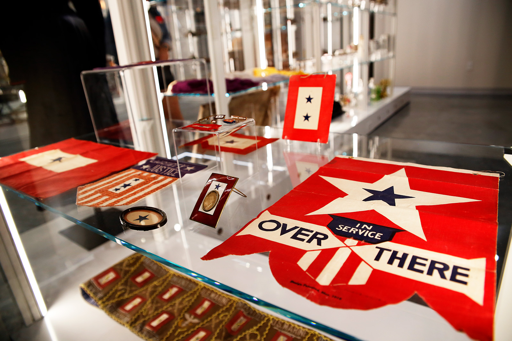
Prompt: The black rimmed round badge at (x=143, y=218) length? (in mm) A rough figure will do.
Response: 61 mm

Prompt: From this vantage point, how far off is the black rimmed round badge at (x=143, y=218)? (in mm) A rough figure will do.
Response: 530 mm

